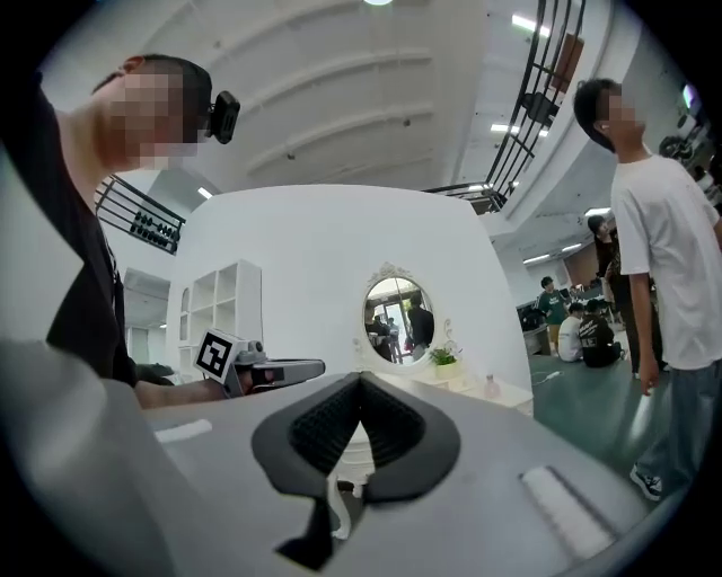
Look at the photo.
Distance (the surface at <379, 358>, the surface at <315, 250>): 3 feet
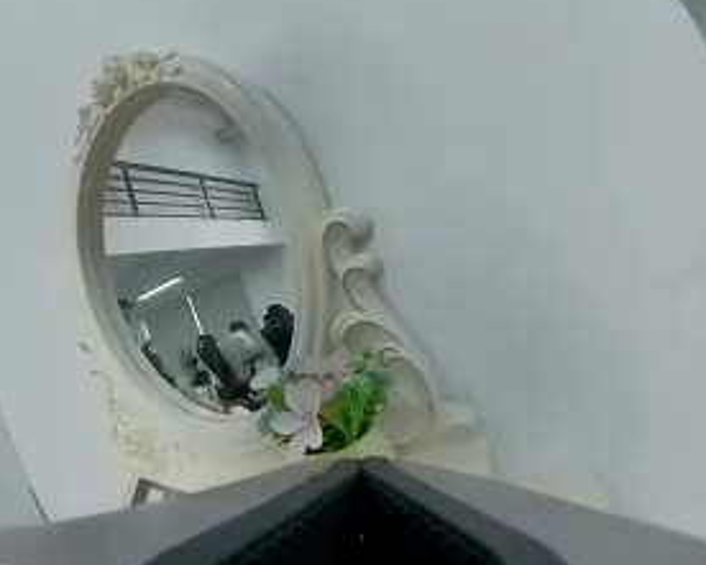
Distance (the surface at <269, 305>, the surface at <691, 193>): 2 feet
